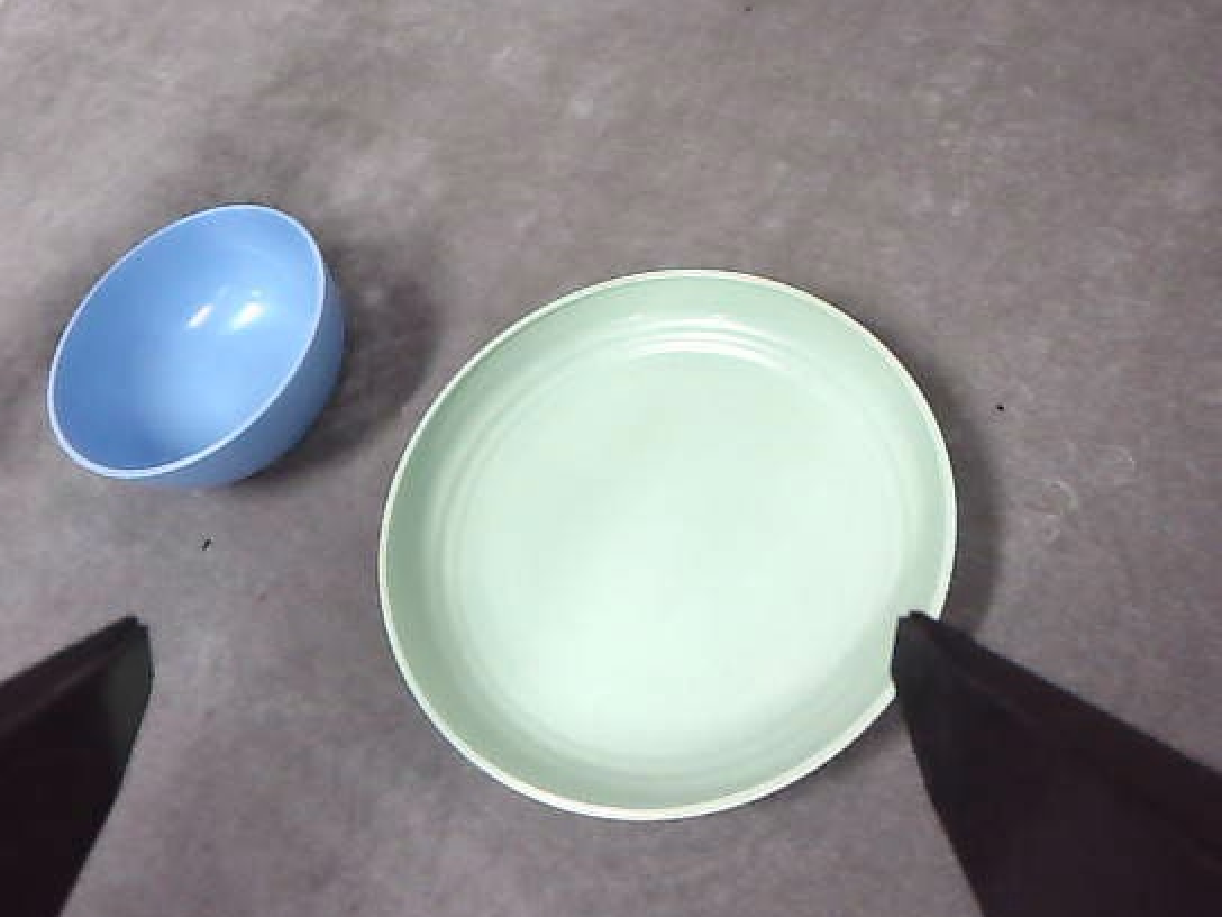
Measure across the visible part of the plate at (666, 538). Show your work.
Real size: about 19.8 cm
Edges: (523, 793), (806, 295)
Apparent size = sqrt((806 - 523)^2 + (793 - 295)^2) = 573 px
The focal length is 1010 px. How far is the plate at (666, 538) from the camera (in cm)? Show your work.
Depth = focal length * real size / apparent size = 1010 * 19.8 / 573 = 34.9 cm
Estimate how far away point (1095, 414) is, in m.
0.339
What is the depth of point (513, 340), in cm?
40.7
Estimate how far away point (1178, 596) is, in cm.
30.5
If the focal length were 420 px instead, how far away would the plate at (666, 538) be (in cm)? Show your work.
Depth = focal length * real size / apparent size = 420 * 19.8 / 573 = 14.5 cm
